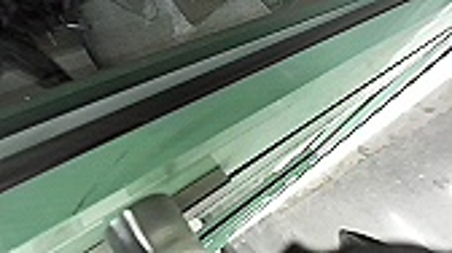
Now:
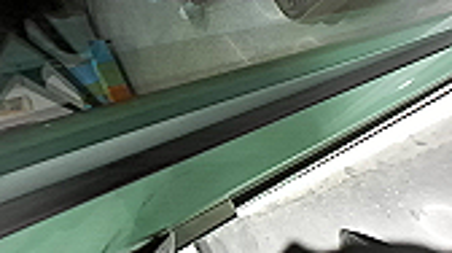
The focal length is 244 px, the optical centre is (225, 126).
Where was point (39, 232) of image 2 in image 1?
out of view
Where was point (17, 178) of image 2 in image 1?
out of view
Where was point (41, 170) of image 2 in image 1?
out of view
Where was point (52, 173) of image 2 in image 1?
out of view
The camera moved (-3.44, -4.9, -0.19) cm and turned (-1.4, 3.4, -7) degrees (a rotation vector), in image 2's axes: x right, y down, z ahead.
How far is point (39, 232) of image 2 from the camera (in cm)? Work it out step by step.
Match in image 1: out of view, so can't triangulate
Depth by eye ≈ 11.1 cm
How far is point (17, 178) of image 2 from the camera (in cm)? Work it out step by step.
Match in image 1: out of view, so can't triangulate
Depth by eye ≈ 11.1 cm
